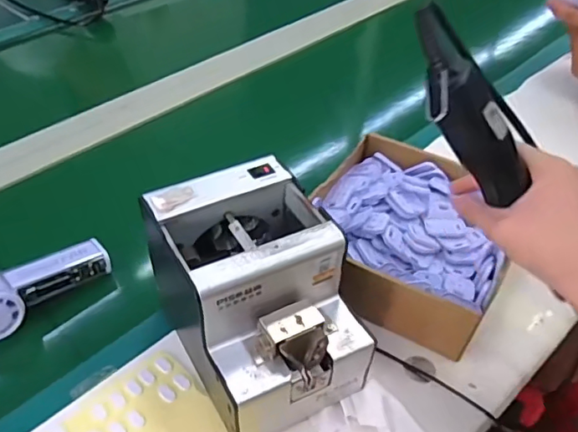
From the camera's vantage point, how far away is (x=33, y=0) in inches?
54.80

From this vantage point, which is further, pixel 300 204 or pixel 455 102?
pixel 300 204

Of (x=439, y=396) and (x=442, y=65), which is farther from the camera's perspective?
(x=439, y=396)

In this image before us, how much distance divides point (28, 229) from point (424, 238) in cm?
50.2

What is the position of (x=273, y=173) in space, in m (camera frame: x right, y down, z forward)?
(-0.015, -0.032, 0.464)

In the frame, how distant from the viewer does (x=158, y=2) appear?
4.286 ft

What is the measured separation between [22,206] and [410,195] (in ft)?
1.590

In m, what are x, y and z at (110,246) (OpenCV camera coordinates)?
(-0.268, 0.050, 0.782)

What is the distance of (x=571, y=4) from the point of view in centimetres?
87.3

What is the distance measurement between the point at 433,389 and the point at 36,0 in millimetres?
1378

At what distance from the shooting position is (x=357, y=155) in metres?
0.655

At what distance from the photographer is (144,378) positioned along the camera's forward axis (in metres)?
0.460

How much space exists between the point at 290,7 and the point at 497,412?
5.640 ft

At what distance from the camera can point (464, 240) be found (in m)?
0.551

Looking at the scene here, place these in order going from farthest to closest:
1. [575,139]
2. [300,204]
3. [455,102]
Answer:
[575,139], [300,204], [455,102]

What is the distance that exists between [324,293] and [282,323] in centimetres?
5.7

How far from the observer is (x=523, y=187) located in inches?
16.14

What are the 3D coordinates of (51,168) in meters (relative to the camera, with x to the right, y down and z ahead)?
(-0.318, -0.059, 0.709)

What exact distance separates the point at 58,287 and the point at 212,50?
4.790 ft

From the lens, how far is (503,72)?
3.617 ft

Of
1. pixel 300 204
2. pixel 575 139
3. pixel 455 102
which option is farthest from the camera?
pixel 575 139

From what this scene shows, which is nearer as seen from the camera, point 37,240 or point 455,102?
point 455,102

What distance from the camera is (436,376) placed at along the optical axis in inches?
19.37
